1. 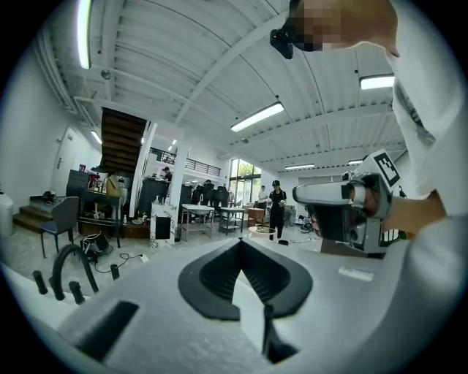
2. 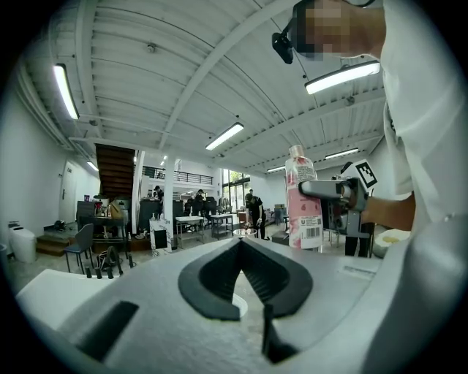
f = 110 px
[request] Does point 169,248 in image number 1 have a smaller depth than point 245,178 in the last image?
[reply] Yes
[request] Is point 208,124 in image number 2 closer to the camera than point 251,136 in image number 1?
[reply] Yes
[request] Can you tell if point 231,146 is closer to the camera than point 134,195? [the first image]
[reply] No
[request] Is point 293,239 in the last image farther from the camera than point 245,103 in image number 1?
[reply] No
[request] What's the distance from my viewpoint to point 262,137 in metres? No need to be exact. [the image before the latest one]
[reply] Roughly 2.8m
